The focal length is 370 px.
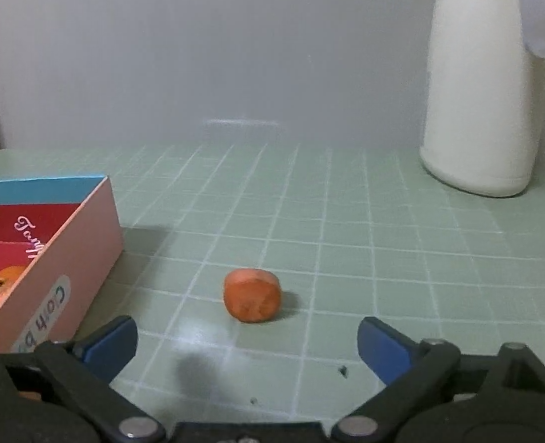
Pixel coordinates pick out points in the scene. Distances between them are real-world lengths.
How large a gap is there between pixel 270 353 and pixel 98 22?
50.8 cm

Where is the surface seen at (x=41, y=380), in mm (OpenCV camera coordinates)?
(-56, 39, 72)

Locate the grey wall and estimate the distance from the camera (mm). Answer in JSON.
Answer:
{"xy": [209, 18], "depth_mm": 418}

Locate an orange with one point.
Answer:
(3, 285)

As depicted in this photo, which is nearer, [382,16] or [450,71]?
[450,71]

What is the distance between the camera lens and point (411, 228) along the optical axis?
27.6cm

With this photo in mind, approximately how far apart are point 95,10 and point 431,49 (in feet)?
1.474

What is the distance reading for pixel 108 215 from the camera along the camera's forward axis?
0.229 m

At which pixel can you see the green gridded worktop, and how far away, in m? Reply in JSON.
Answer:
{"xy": [383, 252], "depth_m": 0.252}

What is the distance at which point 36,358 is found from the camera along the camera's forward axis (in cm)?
7.4

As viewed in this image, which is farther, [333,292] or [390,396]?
[333,292]

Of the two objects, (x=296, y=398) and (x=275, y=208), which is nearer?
(x=296, y=398)

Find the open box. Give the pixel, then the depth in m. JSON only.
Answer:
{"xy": [78, 263], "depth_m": 0.191}

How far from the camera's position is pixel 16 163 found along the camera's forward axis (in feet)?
1.453

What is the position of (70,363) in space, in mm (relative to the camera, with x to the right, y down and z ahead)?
(-47, 33, 73)

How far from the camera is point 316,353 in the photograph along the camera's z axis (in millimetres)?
179

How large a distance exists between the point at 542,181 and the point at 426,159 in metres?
0.164

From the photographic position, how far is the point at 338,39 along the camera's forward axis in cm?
40.2

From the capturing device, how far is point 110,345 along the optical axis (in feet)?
0.347

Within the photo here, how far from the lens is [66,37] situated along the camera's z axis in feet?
1.505

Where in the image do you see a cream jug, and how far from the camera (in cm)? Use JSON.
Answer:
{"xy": [483, 82], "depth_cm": 27.0}

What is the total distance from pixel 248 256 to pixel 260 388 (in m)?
0.106
